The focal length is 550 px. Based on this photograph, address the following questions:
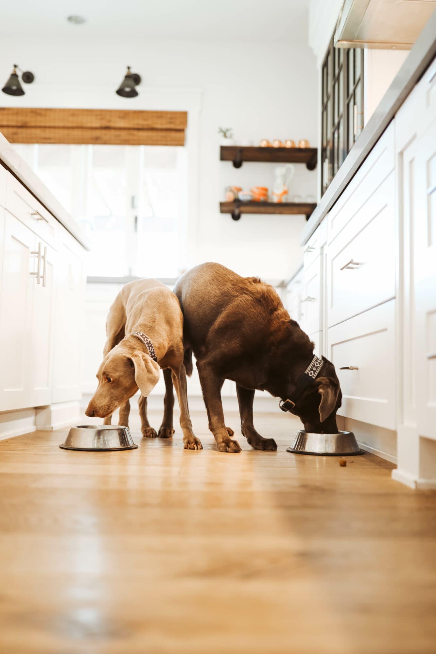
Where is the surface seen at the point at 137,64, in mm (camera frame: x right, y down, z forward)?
(-901, -2947, 6223)

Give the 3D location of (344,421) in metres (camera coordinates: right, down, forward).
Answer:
(0.66, 0.50, 2.89)

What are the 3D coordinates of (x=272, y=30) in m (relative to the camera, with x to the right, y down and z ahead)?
(0.61, -3.27, 6.11)

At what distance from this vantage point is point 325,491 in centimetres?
149

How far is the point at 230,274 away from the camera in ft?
8.86

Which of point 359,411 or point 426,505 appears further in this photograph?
point 359,411

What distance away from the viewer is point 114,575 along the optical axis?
82cm

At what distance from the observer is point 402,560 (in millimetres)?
902

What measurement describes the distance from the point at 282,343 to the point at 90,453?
94cm

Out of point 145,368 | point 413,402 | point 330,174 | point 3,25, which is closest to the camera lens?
point 413,402

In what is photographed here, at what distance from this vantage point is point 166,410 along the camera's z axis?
3.03m

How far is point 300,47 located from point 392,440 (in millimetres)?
5541

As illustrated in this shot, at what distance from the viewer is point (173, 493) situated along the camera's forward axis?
1424 mm

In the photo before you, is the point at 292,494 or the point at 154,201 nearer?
the point at 292,494

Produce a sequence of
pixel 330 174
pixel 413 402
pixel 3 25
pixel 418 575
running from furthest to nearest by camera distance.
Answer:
pixel 3 25
pixel 330 174
pixel 413 402
pixel 418 575

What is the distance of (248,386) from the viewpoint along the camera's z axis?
2568mm

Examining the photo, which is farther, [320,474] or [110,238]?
[110,238]

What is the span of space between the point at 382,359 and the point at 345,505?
776 mm

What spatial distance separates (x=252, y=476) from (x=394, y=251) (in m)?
0.85

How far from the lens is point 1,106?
619 centimetres

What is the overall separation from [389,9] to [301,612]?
9.05ft

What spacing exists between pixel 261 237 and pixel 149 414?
2382mm

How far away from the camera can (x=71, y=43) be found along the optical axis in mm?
6234
